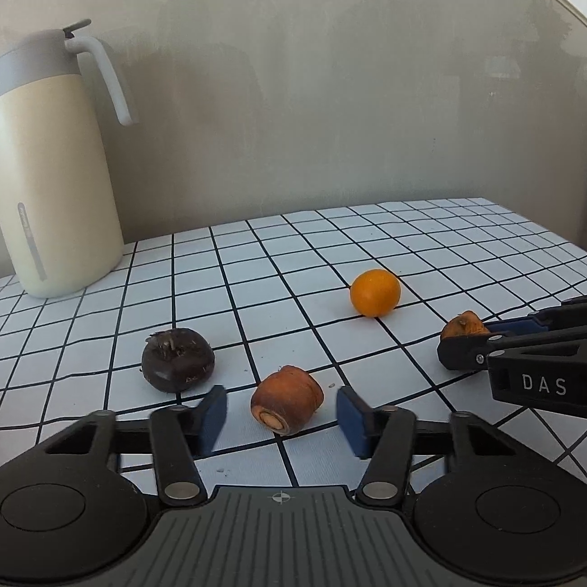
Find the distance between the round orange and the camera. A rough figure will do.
9 inches
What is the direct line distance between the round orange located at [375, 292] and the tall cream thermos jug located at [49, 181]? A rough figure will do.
11 inches
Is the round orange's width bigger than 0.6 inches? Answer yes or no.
yes
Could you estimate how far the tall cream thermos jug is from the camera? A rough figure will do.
9 inches
